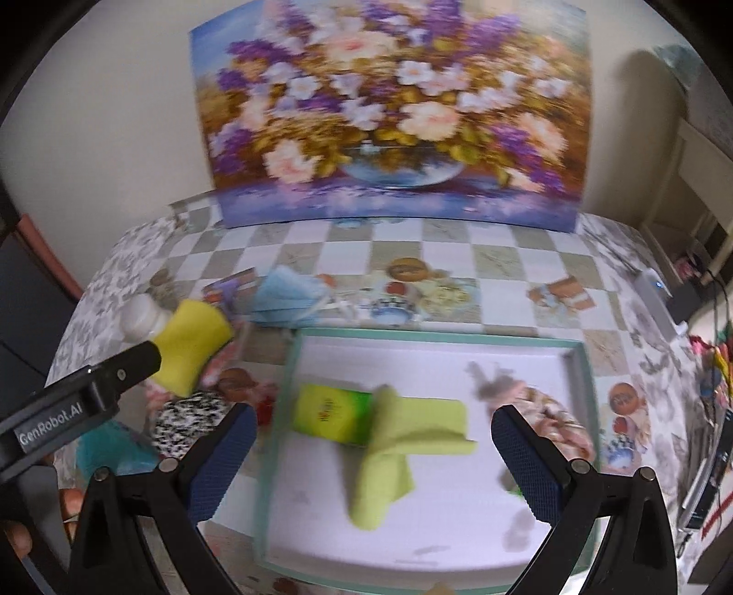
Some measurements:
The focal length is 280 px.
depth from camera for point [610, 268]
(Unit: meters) From the viewpoint of this photo, point [610, 268] is 0.303 meters away.
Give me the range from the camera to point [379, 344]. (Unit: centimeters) The range from the camera to point [379, 344] is 27.4 centimeters.
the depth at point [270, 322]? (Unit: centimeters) In this image, the depth of point [270, 322] is roughly 30.2 centimeters.
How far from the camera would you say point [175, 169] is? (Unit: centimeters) The z-distance from the camera to point [175, 169] is 43.6 centimeters.
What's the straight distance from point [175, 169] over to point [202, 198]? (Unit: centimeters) Between point [175, 169] and point [202, 198], the distance is 13.3 centimeters.
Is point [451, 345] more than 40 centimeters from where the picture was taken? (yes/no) No
